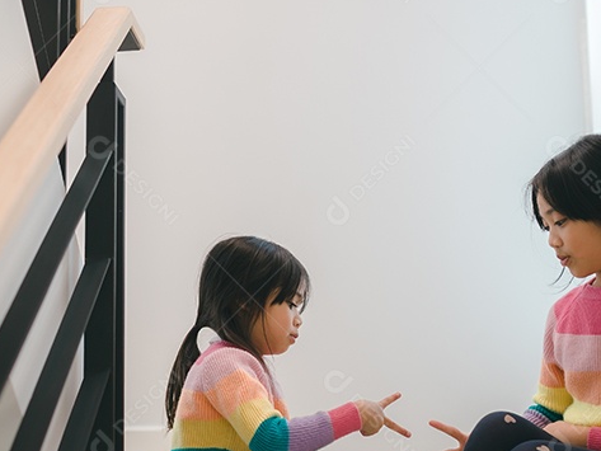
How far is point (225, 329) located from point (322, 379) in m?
0.76

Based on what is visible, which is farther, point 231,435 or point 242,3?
point 242,3

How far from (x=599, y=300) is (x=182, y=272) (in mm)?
1160

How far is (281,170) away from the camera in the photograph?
8.40 ft

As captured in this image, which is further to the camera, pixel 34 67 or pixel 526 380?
pixel 526 380

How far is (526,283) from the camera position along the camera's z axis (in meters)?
2.51

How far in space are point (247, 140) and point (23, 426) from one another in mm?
1649

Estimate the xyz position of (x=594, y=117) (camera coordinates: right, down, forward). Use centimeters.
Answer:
(73, -26, 249)

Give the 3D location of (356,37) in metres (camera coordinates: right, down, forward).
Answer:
(0.15, -0.49, 2.64)

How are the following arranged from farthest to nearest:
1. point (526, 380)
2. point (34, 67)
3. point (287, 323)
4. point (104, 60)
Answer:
1. point (526, 380)
2. point (287, 323)
3. point (34, 67)
4. point (104, 60)

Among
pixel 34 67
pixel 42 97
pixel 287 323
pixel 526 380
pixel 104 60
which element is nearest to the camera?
pixel 42 97

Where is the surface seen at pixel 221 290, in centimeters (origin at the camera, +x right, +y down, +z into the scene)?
(-14, 12, 178)

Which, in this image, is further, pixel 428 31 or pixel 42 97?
pixel 428 31

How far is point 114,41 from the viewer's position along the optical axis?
132 centimetres

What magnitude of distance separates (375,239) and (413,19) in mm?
598

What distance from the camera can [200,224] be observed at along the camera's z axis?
253 cm

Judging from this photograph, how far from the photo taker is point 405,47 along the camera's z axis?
2631 millimetres

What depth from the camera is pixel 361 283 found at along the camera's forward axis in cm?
251

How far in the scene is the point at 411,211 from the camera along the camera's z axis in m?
2.55

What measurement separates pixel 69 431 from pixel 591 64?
179 centimetres

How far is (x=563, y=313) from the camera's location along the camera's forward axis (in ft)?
5.73

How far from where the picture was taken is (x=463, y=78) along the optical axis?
2.62 metres

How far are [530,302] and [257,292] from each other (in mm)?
985
